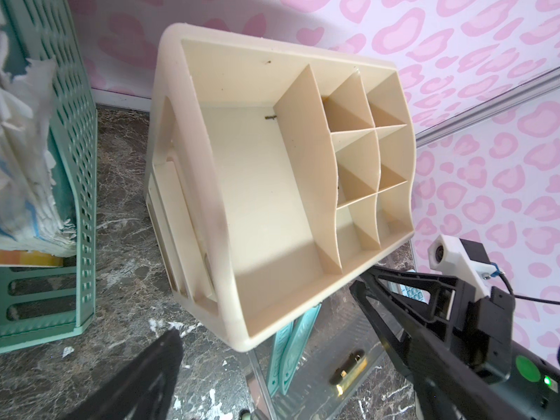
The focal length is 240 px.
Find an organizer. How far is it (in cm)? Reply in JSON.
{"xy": [280, 174], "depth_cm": 19.3}
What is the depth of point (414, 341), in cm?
9.3
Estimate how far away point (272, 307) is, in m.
0.16
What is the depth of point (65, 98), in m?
0.19
